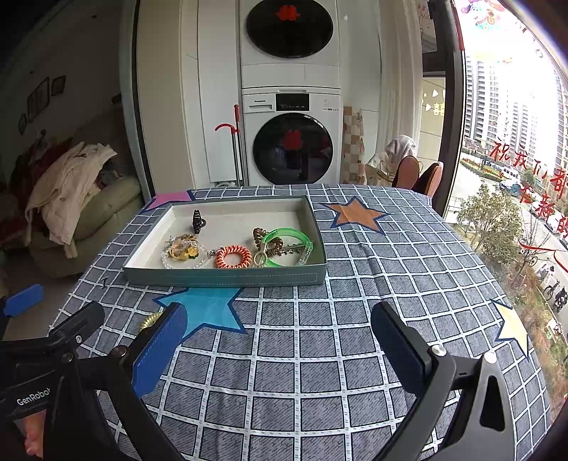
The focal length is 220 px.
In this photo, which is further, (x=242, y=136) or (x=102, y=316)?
(x=242, y=136)

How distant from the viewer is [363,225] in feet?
1.306

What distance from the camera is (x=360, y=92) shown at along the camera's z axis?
113.6cm

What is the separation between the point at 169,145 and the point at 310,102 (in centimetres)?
82.6

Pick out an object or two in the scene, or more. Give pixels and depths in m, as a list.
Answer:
- grey-green tray [227, 278]: 0.265 m

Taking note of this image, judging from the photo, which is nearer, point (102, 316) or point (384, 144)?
point (102, 316)

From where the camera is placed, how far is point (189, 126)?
940 mm

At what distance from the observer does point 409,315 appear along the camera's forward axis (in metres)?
0.222

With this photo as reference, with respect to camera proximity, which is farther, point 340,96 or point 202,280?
point 340,96

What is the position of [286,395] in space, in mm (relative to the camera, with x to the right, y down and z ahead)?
(7, 139, 162)

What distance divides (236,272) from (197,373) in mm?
128

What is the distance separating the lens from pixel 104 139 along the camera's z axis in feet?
3.318

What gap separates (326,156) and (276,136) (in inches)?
13.04

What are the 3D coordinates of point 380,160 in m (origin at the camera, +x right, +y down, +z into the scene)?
(0.508, -0.406, 0.948)

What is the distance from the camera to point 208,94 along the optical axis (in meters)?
1.053

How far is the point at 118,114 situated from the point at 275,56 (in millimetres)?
1149

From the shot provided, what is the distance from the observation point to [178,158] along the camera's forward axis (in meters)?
0.994

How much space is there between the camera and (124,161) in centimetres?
101.9
